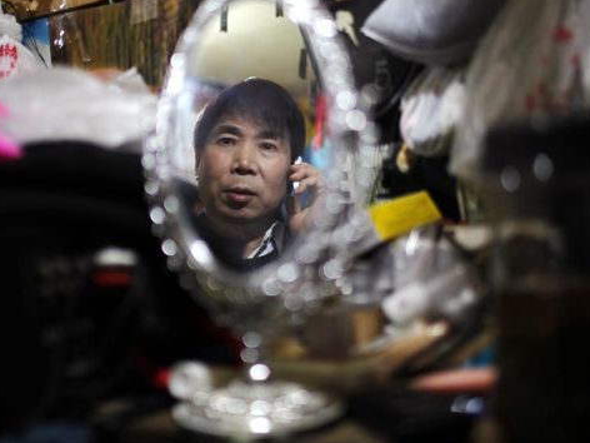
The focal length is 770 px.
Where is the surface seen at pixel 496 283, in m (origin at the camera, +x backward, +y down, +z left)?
(-0.68, 0.05, -0.18)

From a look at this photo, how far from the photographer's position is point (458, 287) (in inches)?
33.9

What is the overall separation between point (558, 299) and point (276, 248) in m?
0.47

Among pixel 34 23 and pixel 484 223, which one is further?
pixel 34 23

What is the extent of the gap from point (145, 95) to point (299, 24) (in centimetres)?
23

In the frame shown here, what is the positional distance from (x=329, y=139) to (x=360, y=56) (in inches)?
12.0

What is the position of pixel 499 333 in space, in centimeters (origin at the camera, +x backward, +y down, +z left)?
(-65, 9, -17)

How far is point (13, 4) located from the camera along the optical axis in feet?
5.61

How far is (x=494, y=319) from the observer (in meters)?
0.67

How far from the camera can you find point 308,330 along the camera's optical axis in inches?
33.7

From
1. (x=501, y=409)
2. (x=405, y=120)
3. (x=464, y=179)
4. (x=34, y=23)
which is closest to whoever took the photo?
(x=501, y=409)

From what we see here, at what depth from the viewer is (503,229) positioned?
2.24 feet

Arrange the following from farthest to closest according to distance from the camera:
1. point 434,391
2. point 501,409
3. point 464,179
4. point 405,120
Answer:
1. point 405,120
2. point 464,179
3. point 434,391
4. point 501,409

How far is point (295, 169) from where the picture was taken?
112 cm

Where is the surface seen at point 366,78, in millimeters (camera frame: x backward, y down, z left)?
(-1217, -228, -114)

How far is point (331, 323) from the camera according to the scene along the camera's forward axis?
855mm

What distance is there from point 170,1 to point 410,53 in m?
0.63

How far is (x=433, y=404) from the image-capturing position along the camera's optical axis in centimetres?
72

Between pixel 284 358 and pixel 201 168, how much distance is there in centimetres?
37

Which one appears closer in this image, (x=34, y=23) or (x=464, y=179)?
(x=464, y=179)

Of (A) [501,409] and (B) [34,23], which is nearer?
(A) [501,409]

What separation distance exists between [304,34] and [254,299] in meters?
0.40

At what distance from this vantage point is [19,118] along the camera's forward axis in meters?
0.88
